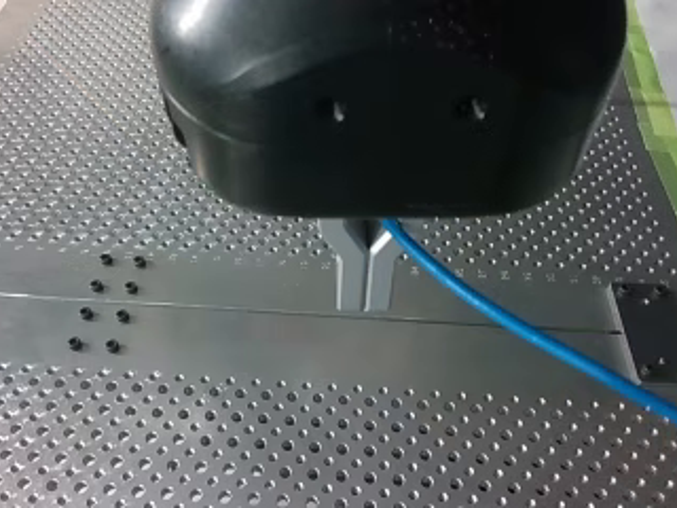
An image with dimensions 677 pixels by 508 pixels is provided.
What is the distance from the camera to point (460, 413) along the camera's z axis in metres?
0.487

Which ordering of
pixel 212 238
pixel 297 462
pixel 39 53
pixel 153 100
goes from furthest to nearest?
1. pixel 39 53
2. pixel 153 100
3. pixel 212 238
4. pixel 297 462

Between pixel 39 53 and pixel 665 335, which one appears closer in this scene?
pixel 665 335

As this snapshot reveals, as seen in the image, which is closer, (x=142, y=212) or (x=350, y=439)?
(x=350, y=439)

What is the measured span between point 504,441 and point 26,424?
35.2 cm

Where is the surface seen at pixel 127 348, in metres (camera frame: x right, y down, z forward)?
(-0.170, 0.076, 0.512)

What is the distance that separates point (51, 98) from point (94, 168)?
5.37 inches

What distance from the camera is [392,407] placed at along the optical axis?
1.596 ft

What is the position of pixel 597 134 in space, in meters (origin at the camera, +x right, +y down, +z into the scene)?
(0.281, -0.129, 0.717)

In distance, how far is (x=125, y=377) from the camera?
0.496 m

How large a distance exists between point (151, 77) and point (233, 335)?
38.7 centimetres

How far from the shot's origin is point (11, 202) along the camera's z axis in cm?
61.4

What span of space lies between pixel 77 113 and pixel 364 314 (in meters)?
0.408

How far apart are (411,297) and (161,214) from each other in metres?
0.250

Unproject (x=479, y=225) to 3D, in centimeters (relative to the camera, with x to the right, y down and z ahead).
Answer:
(13.4, -2.7, 61.9)

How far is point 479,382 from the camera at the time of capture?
0.506m

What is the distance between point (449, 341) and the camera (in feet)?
1.738

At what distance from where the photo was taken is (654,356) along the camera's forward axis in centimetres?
52.4

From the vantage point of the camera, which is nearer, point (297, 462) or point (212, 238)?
point (297, 462)

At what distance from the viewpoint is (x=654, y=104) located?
0.758 meters

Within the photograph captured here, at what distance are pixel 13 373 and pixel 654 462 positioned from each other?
485 millimetres

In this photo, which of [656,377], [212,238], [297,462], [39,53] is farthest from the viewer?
[39,53]

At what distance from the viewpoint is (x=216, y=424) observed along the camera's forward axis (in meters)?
0.471
